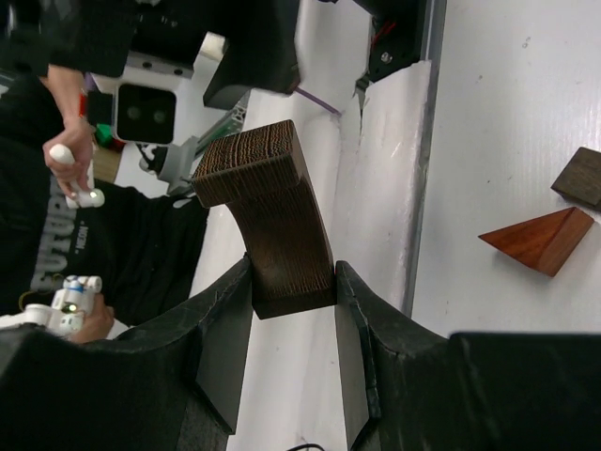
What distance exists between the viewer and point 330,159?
50.0cm

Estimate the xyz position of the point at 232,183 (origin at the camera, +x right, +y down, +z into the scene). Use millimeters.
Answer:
(-22, -12, 109)

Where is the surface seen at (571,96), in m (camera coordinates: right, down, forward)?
(0.180, -0.087, 0.250)

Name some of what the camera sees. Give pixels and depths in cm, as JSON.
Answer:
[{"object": "dark block", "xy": [272, 221], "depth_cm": 12.4}, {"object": "reddish wedge", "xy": [540, 240], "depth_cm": 21.5}, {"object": "person", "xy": [103, 235], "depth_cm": 92.3}]

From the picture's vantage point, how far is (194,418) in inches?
2.99

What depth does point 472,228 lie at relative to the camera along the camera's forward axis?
286mm

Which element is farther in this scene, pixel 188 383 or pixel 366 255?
pixel 366 255

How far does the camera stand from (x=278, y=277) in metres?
0.13

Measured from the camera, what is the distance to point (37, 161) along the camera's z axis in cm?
84.4

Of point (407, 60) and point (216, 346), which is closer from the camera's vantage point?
point (216, 346)

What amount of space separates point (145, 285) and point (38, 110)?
0.47 meters

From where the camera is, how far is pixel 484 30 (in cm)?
32.9

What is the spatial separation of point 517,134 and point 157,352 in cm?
29.6

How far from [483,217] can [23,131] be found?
964 mm

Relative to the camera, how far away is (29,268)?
33.54 inches

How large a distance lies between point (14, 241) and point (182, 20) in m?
0.87

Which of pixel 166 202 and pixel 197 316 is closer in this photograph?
pixel 197 316

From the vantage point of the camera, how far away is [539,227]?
217 millimetres
